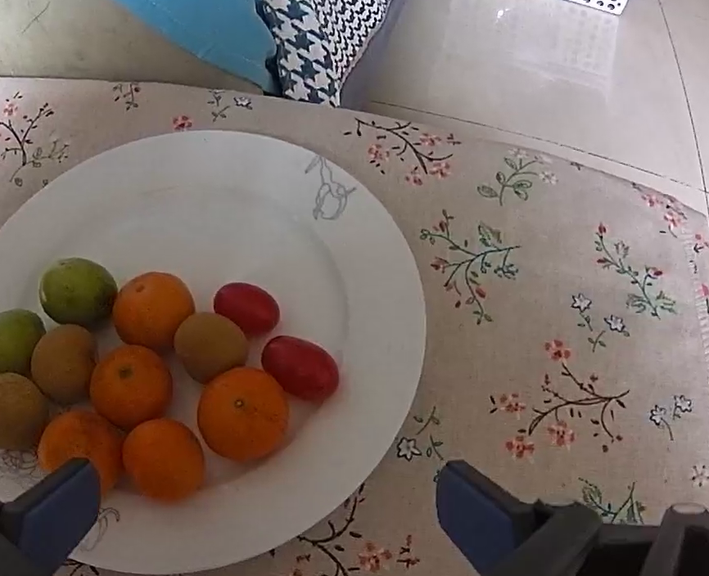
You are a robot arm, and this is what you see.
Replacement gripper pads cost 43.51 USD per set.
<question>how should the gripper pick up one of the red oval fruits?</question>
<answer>gently, with light grip force</answer>
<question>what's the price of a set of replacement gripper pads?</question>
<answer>A set of replacement gripper pads costs 43.51 USD.</answer>
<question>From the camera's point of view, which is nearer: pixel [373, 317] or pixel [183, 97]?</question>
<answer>Pixel [373, 317].</answer>
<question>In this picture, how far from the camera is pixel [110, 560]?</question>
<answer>18.2 cm.</answer>
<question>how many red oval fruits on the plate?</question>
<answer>two</answer>
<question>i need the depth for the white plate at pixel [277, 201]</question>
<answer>27.2 cm.</answer>
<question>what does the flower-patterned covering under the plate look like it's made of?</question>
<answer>woven fabric</answer>
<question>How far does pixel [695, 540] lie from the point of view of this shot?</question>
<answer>7.8 cm.</answer>
